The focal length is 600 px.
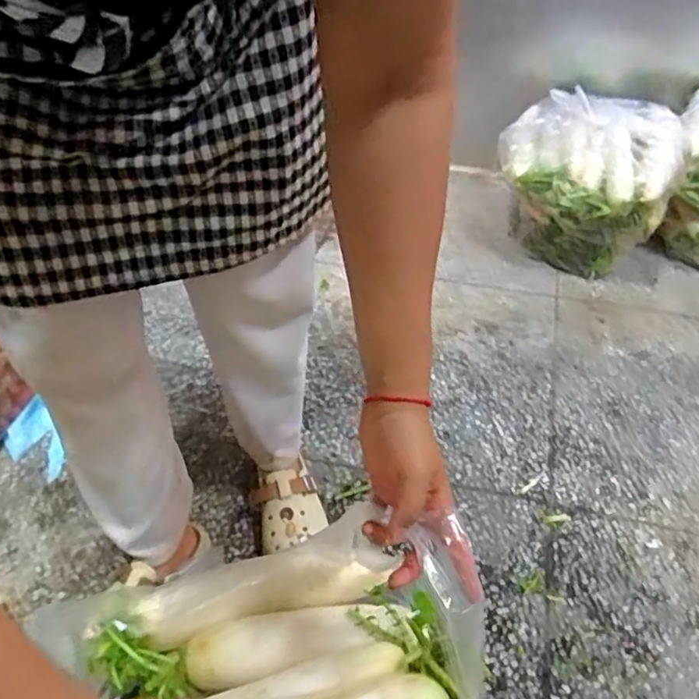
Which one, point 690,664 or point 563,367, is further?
point 563,367

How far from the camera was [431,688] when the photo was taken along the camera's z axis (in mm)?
528

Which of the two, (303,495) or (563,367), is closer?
(303,495)

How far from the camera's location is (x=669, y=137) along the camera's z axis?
1.359 m

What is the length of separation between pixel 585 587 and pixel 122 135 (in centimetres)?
84.1

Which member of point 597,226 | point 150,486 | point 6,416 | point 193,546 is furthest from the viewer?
point 597,226

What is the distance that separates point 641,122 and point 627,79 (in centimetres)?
30.0

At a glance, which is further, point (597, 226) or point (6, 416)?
point (597, 226)

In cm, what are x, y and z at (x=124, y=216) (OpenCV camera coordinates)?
(-19.4, -11.3, 52.7)

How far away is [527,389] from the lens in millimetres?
1181

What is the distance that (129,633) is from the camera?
2.037 feet

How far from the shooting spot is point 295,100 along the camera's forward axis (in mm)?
514

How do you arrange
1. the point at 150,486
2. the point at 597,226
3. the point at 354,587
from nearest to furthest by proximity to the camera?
1. the point at 354,587
2. the point at 150,486
3. the point at 597,226

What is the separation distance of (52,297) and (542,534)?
77.7 centimetres

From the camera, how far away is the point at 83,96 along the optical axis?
1.638ft

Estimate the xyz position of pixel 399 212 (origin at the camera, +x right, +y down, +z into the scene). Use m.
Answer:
(0.034, -0.094, 0.426)

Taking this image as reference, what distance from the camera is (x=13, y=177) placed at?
1.584 feet

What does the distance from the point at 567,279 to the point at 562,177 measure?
24.0 cm

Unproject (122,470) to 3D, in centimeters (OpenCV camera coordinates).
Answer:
(-26.4, 14.2, 68.7)

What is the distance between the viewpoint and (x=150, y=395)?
2.191 ft

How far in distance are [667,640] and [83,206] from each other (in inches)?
35.78

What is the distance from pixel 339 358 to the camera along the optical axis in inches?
48.76

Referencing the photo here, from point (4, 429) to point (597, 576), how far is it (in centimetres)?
101.1
